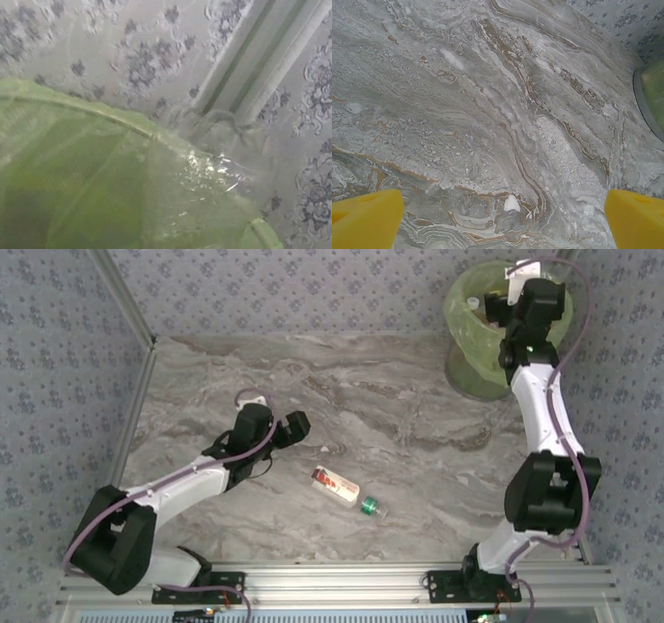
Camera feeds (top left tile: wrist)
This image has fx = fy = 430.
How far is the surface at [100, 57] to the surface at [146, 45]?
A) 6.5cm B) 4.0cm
B) 4.0cm
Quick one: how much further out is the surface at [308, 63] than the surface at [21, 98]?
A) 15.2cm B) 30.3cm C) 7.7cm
C) 7.7cm
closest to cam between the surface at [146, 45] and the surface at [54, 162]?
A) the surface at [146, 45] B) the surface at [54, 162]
B) the surface at [54, 162]
